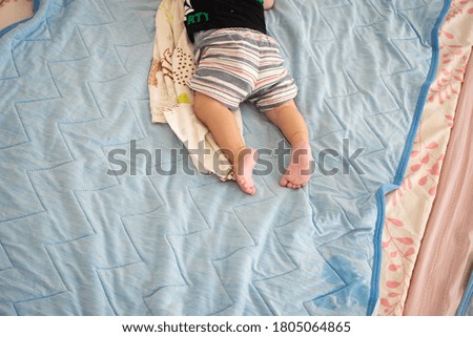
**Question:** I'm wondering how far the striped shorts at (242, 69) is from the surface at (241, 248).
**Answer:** 1.3 ft

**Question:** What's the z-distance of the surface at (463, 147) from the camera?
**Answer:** 5.9 ft

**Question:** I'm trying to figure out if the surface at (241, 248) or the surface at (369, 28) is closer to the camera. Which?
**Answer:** the surface at (241, 248)

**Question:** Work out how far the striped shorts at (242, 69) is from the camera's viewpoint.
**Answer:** 5.7 ft

